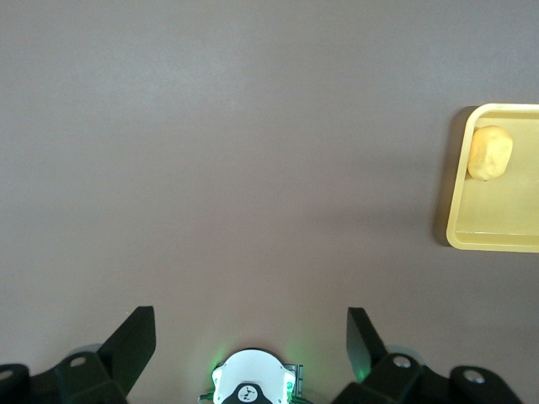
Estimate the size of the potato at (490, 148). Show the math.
Physical size: about 9.2 cm
Opposite edges: (484, 180), (495, 126)
Apparent size = sqrt((495 - 484)^2 + (180 - 126)^2) = 55 px
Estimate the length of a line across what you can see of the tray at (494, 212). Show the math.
Physical size: about 26.5 cm
Opposite edges: (492, 103), (492, 250)
Apparent size = 250 - 103 = 147 px
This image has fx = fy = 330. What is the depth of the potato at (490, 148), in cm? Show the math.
Depth = focal length * physical size / apparent size = 330 * 9.2 / 55 = 55.2 cm
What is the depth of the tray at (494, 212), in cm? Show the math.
Depth = focal length * physical size / apparent size = 330 * 26.5 / 147 = 59.5 cm
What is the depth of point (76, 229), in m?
0.67
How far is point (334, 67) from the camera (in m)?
0.56
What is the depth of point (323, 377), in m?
0.73
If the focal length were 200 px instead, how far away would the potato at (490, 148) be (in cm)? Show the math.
Depth = focal length * physical size / apparent size = 200 * 9.2 / 55 = 33.5 cm
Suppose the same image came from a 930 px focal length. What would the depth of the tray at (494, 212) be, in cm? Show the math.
Depth = focal length * physical size / apparent size = 930 * 26.5 / 147 = 167.7 cm
